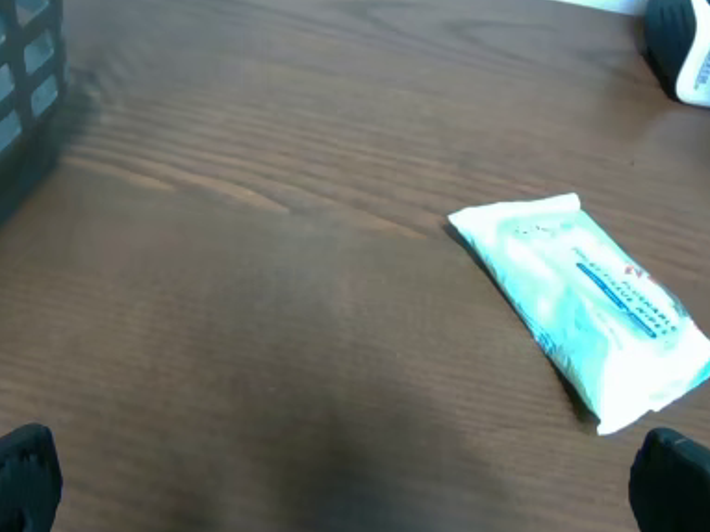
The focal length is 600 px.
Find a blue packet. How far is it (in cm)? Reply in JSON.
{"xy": [623, 342], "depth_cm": 24.7}
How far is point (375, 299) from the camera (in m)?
0.285
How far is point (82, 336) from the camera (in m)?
0.250
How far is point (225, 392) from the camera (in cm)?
24.2
